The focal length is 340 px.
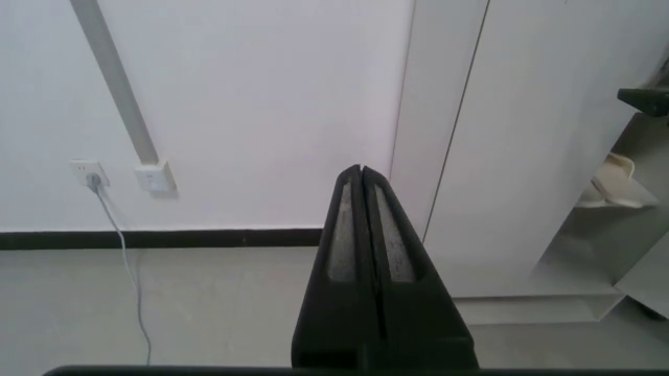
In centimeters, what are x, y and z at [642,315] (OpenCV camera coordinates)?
(76.6, 29.7, 81.1)

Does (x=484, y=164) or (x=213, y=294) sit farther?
(x=213, y=294)

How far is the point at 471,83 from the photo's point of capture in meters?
0.376

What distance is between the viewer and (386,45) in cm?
59.2

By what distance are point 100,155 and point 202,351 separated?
466mm

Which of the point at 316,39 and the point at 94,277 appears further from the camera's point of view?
the point at 94,277

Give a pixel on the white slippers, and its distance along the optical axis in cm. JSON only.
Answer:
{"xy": [617, 181], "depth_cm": 65.1}

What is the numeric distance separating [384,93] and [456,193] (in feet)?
0.859

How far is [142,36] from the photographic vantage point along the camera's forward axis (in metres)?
0.563

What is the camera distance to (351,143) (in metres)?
0.713

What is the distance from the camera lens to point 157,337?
73.3 cm

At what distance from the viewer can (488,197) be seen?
0.496 metres

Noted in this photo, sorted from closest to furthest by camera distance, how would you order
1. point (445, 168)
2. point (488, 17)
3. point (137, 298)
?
1. point (488, 17)
2. point (445, 168)
3. point (137, 298)

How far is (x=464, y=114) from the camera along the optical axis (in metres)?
0.401

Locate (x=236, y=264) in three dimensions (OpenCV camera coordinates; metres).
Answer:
(-0.235, 0.176, 0.848)

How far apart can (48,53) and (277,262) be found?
0.612m

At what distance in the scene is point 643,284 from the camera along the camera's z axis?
641mm

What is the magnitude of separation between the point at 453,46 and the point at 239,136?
0.448 metres
